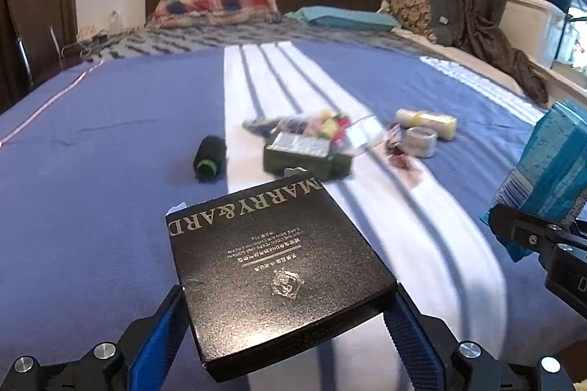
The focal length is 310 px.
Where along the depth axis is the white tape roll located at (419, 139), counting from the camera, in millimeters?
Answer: ~316 millimeters
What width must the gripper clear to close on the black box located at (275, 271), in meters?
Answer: ~0.068 meters
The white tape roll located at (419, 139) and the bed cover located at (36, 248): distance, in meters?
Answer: ~0.395 meters
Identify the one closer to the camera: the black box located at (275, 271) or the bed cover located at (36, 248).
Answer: The black box
